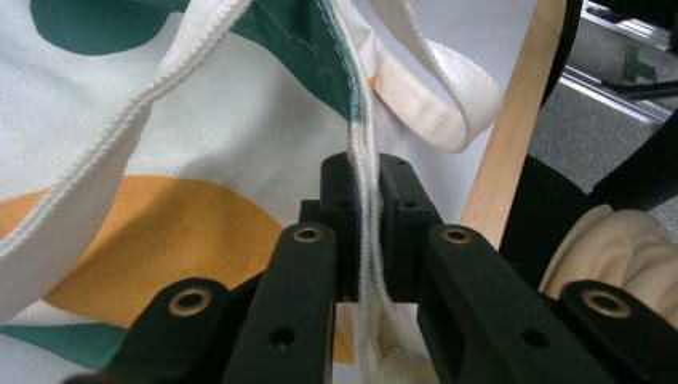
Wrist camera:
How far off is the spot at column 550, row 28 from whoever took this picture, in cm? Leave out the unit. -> 27.2
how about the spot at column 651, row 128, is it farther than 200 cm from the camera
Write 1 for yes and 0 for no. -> 0
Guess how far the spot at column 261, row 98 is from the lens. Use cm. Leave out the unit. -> 17.5
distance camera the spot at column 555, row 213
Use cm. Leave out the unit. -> 31.5
